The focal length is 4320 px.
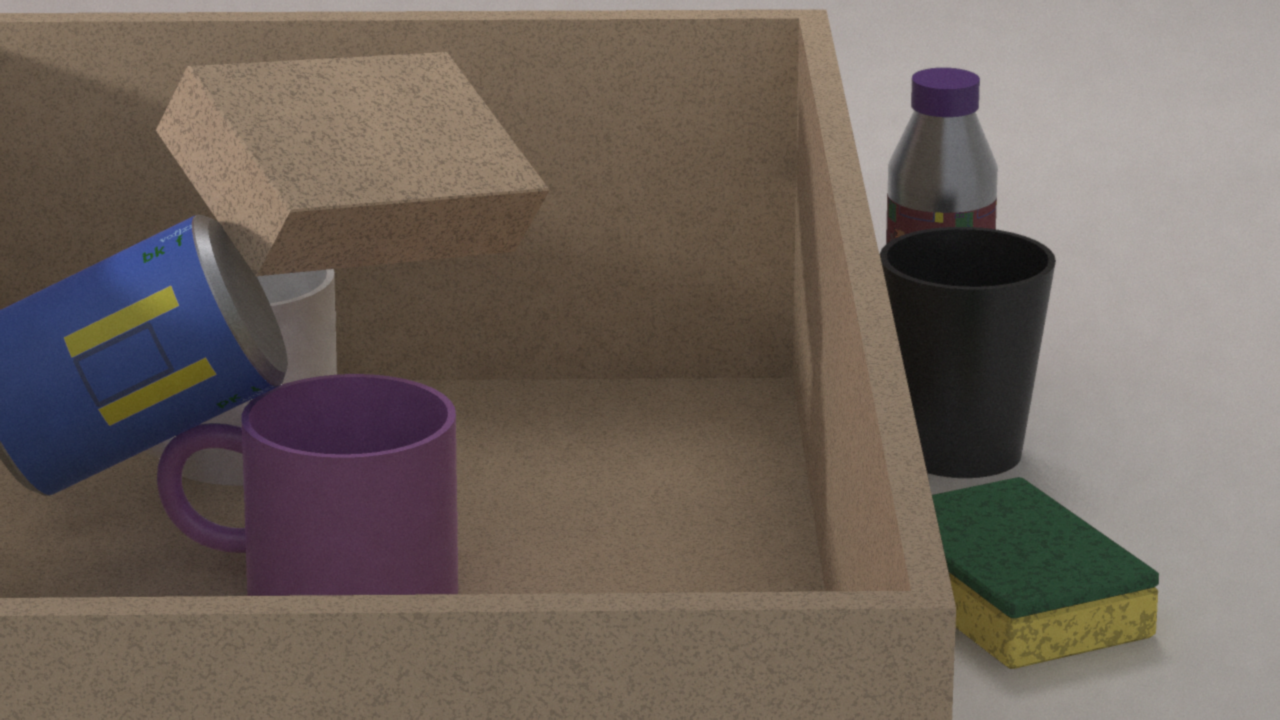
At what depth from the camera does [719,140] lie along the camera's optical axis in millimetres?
1876

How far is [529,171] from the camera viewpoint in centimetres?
175.6

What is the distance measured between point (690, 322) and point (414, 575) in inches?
10.89

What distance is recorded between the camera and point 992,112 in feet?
7.431

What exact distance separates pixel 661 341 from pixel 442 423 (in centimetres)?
22.9

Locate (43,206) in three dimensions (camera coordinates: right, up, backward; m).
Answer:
(-0.259, 0.067, -1.880)

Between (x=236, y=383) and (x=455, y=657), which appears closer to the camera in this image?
(x=455, y=657)

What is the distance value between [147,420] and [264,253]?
7.9cm

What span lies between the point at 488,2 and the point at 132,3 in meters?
0.200

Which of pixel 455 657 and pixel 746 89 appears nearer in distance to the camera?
pixel 455 657

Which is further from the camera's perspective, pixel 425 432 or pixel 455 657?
pixel 425 432

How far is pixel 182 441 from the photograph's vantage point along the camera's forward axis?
66.78 inches

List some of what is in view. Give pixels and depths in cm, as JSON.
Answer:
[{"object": "cup", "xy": [969, 340], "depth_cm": 179.2}, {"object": "sponge", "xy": [1039, 576], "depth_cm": 166.9}]

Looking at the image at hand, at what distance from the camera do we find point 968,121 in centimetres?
189.4

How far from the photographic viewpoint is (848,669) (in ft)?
4.330

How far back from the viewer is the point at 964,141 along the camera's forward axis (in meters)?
1.892

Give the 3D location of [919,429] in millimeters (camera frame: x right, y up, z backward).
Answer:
(118, -29, -1822)

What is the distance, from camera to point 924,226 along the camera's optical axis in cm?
189.9
